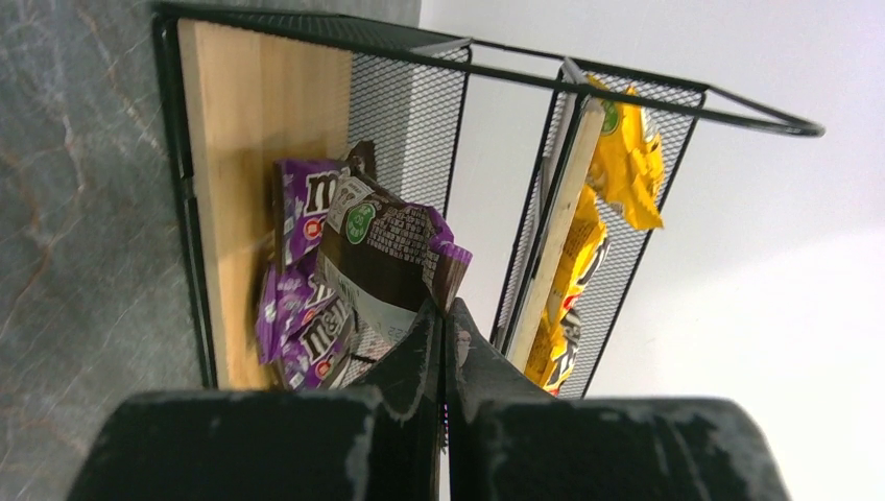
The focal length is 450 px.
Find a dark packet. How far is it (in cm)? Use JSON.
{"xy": [391, 261], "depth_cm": 15.9}
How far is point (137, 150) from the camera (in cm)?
17.3
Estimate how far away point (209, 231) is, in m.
0.206
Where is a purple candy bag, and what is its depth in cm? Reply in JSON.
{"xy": [311, 349], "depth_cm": 29.9}
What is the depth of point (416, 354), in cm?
9.5
